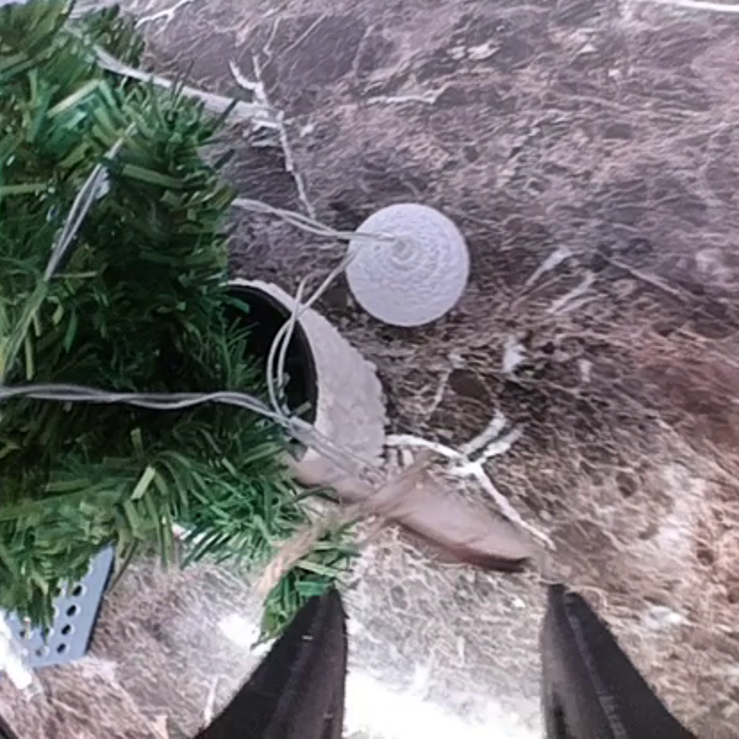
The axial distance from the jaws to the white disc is sixteen centimetres.
